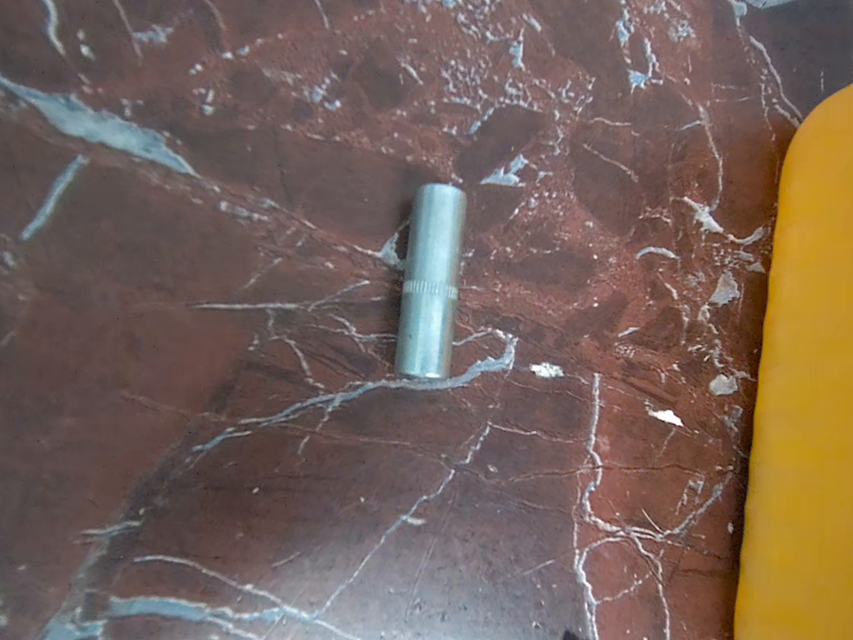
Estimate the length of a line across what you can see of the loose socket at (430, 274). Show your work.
True size: about 4.8 cm
Edge pixels: (421, 379), (439, 184)
Size in pixels = sqrt((439 - 421)^2 + (379 - 184)^2) = 196 px
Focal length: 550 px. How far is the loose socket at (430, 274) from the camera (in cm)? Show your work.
Distance from the camera = focal length * true size / size in pixels = 550 * 4.8 / 196 = 13.5 cm
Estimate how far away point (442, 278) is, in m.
0.144
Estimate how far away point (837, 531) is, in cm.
15.6
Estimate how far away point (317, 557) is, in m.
0.144
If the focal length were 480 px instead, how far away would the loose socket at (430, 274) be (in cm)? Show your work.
Distance from the camera = focal length * true size / size in pixels = 480 * 4.8 / 196 = 11.8 cm
